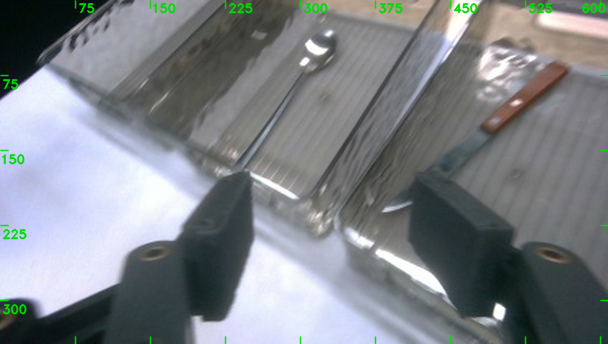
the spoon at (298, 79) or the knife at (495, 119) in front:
The knife.
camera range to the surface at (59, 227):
30.0 centimeters.
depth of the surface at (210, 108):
33.7 centimeters.
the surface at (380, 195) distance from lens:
23.4 centimeters.
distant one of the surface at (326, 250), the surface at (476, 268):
The surface at (326, 250).
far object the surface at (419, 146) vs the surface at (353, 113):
The surface at (353, 113).
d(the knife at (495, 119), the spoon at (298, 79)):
19.0 centimeters.
